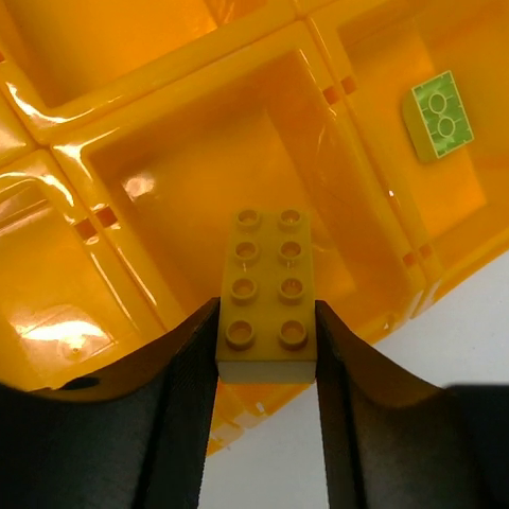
Q1. What's the approach distance from the fingertips to the light green brick? Use centimetres. Leave out the unit.
A1. 15.7

Q2. With respect to the gripper, is the tray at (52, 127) located on the left or on the right?
A2. left

Q3. What left-right shift would put the TCP in line with the light green brick? Use centimetres. Leave out the unit. Count right as positive.
A3. 10.3

Q4. how far do I still have to push forward to be even with the tray
Use centimetres. Leave out the unit.
A4. 5.7

